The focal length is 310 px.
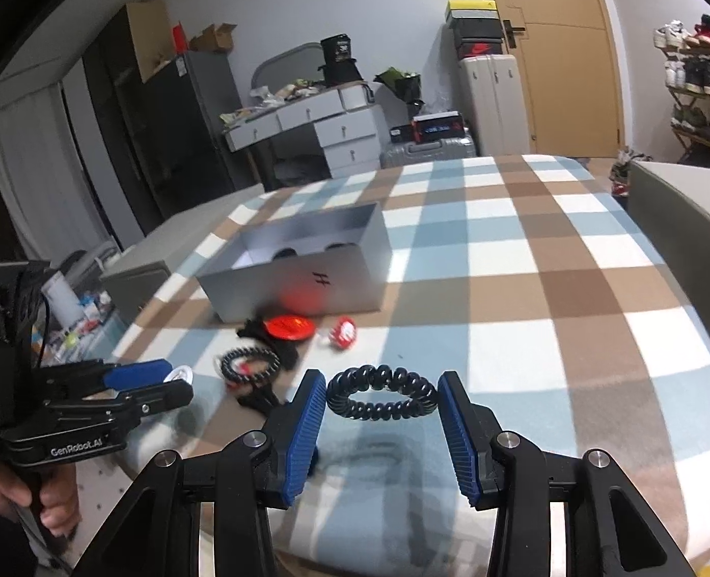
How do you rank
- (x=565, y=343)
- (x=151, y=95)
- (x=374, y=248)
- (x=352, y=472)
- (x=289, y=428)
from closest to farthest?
(x=289, y=428), (x=352, y=472), (x=565, y=343), (x=374, y=248), (x=151, y=95)

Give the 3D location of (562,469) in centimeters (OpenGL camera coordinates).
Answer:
(5.1, -4.6, -5.6)

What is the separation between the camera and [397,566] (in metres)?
0.103

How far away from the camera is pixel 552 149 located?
67.54 inches

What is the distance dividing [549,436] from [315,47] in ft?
7.457

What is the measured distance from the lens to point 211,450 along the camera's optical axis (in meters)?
0.190

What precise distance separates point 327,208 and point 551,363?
18.09 inches

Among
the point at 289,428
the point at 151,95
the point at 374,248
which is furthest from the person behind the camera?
the point at 151,95

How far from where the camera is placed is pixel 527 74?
57.58 inches

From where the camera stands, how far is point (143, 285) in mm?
562

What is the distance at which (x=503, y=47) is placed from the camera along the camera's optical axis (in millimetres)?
1180

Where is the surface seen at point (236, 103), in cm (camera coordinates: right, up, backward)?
(-91.8, 137.7, -193.9)

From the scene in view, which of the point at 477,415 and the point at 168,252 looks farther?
the point at 168,252

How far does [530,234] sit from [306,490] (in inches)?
12.37

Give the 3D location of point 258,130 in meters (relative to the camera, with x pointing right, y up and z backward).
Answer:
(-0.600, 0.959, -1.679)

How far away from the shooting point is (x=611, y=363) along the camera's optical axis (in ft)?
0.485

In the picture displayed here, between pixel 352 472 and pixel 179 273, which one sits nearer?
pixel 352 472

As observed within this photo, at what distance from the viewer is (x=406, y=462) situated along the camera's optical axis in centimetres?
15.1

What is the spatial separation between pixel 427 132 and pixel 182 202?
1.870m

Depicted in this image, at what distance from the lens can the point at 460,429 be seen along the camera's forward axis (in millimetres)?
74

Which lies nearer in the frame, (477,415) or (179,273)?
(477,415)

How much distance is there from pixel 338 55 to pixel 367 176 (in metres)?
1.264

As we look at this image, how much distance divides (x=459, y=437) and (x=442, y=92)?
2173 millimetres
